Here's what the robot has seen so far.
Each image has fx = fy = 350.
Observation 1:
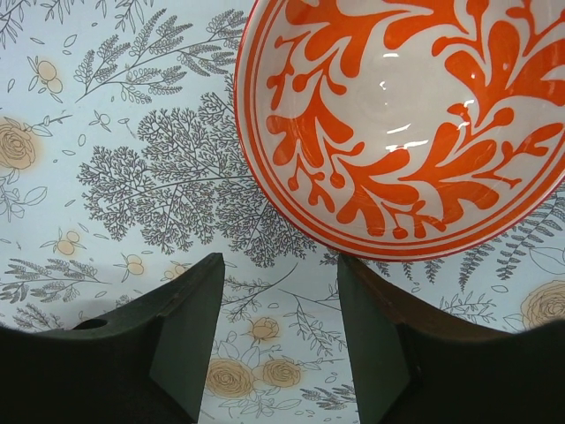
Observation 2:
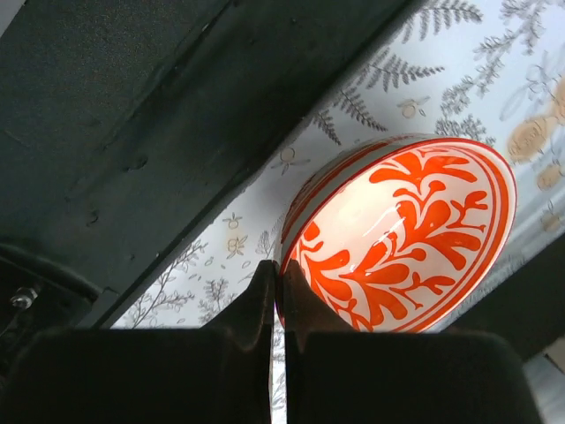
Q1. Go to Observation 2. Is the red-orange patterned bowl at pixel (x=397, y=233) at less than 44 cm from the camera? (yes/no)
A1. Yes.

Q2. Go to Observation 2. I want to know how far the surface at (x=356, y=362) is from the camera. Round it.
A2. 3 cm.

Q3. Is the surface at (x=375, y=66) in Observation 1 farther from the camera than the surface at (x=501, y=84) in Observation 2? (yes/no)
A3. No.

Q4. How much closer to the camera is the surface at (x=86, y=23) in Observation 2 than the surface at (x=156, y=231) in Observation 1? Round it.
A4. 6 cm.

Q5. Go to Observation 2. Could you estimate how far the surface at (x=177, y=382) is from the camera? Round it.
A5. 3 cm.

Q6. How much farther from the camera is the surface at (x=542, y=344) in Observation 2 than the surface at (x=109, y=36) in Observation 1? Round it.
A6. 4 cm.

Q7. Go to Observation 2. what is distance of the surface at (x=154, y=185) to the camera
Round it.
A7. 19 cm.

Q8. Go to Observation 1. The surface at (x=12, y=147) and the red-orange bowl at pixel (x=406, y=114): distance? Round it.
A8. 22 cm.

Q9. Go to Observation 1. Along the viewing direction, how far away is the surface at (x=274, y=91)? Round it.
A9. 13 cm.

